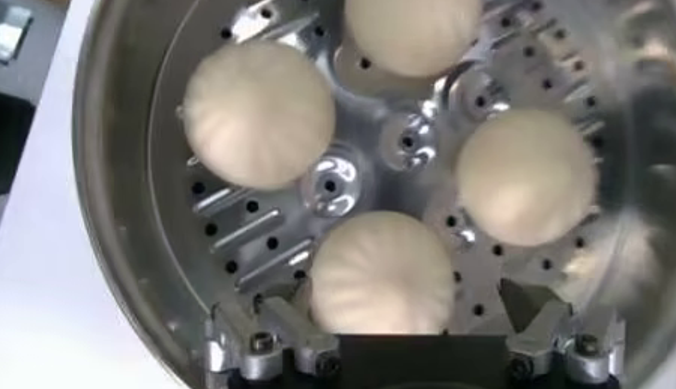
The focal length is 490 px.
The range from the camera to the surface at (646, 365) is 206 mm.
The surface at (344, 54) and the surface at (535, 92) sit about 116 mm from each other.
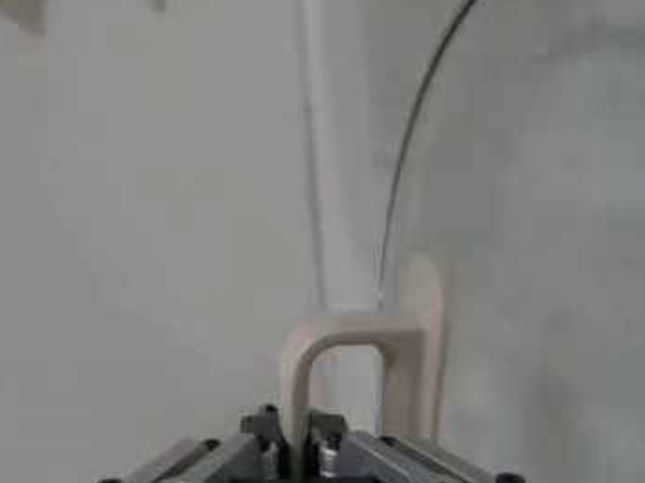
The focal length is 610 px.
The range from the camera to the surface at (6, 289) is 550 mm.
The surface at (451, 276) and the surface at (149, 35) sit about 391 mm from each other.
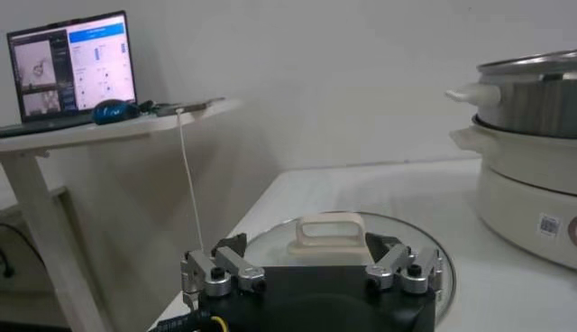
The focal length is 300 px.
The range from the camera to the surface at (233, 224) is 926 mm.
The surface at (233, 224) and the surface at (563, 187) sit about 791 mm from each other.
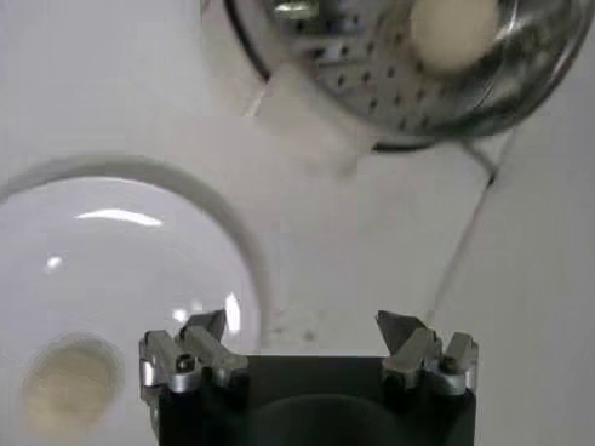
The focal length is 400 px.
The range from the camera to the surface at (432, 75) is 351 mm.
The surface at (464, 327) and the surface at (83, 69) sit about 522 mm from each other.
